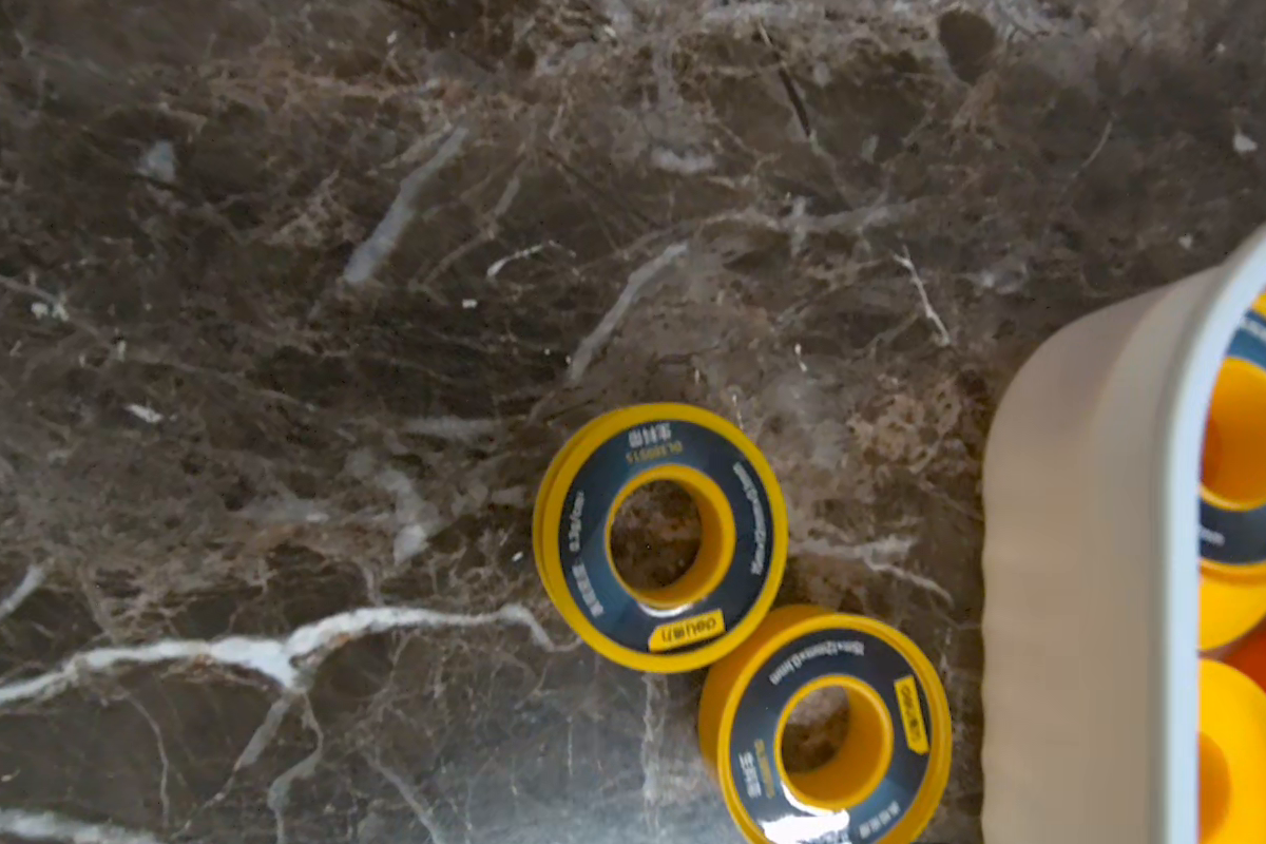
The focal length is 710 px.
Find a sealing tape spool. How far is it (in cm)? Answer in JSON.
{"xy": [835, 819], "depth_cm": 16.2}
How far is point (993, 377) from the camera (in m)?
0.18
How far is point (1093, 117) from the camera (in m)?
0.19
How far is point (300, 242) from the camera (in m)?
0.16
